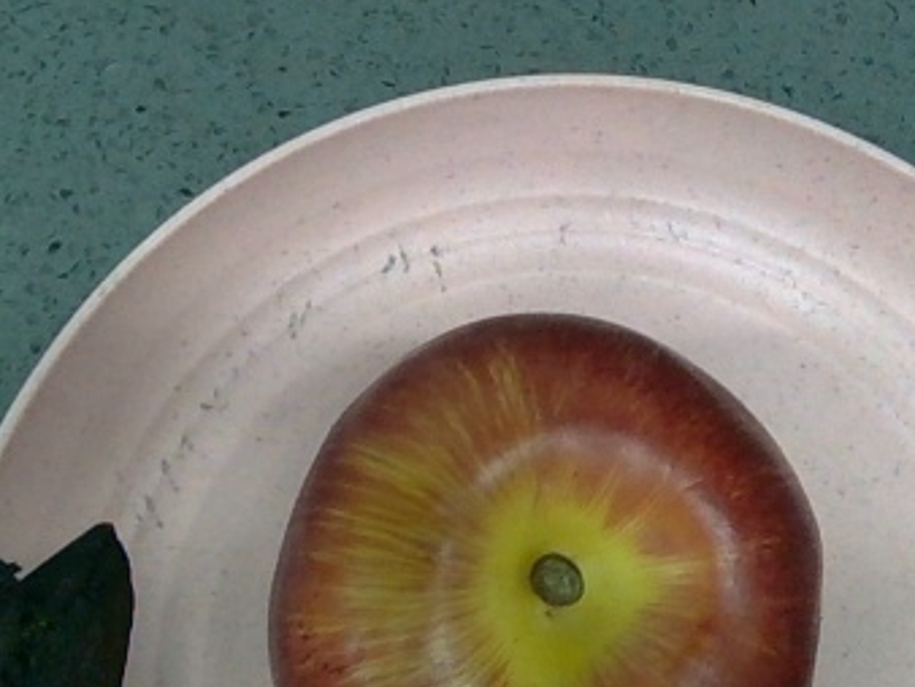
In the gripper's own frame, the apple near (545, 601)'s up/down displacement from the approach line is 2.4 cm down.
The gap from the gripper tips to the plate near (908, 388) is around 14.1 cm.
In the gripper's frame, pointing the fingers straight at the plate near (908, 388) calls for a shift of 7.8 cm right and 4.5 cm down.
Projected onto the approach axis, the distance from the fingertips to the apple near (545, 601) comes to 2.2 cm.
